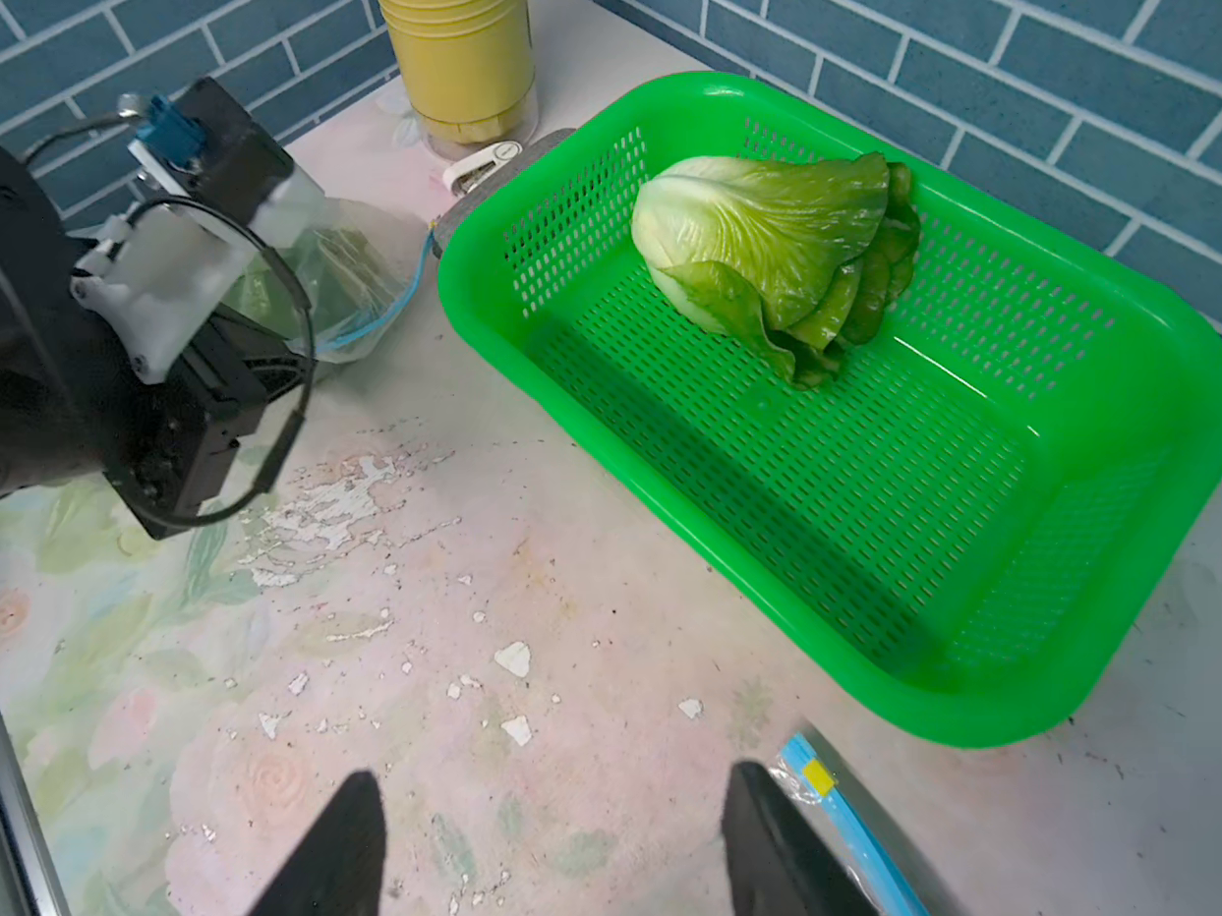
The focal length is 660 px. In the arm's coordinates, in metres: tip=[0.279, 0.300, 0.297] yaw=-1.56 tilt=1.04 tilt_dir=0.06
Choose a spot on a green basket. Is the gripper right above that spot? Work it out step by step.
Green basket: pixel (952, 509)
Spot straight below the gripper: (593, 851)
Gap right in the picture ~ 0.220 m
Gap up in the picture ~ 0.163 m
Picture right, in the arm's axes = (cos(yaw), sin(yaw)) = (cos(-1.56), sin(-1.56)) = (0.011, -1.000)
Picture up, in the arm's axes = (-sin(yaw), cos(yaw)) = (1.000, 0.011)
Move = gap right * picture right + gap up * picture up = 0.220 * (0.011, -1.000) + 0.163 * (1.000, 0.011) = (0.165, -0.218) m
Target = tip + move = (0.279, 0.300) + (0.165, -0.218) = (0.444, 0.082) m
Length of the move = sqrt(0.165**2 + (-0.218)**2) = 0.273 m
Lined up (within 0.02 m)? 0.273 >= 0.02, so no
